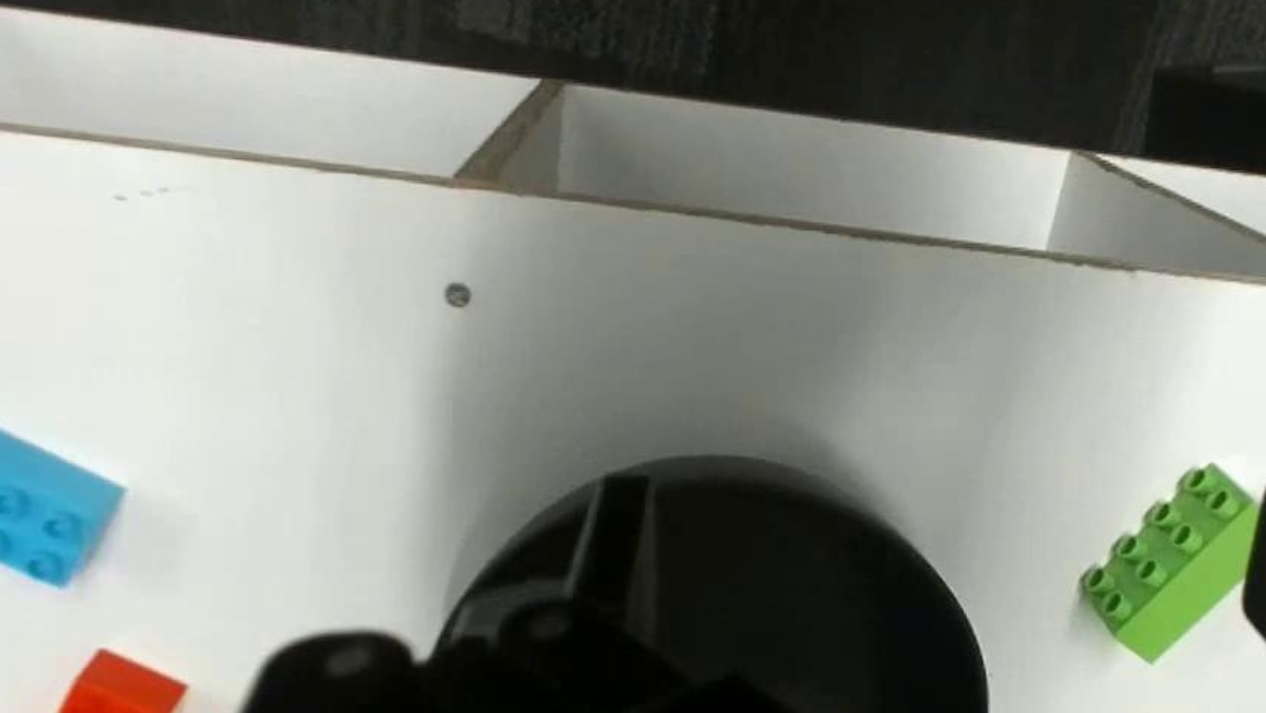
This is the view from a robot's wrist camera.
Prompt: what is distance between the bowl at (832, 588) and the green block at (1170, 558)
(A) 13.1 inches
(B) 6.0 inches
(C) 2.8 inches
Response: (B) 6.0 inches

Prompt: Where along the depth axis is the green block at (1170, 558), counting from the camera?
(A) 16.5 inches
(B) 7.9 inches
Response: (A) 16.5 inches

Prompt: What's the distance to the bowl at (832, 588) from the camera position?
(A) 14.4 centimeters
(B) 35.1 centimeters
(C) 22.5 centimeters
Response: (B) 35.1 centimeters

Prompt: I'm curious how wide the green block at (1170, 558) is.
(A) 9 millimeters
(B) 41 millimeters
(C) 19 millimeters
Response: (B) 41 millimeters

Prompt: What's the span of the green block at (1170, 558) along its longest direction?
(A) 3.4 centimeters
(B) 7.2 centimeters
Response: (B) 7.2 centimeters

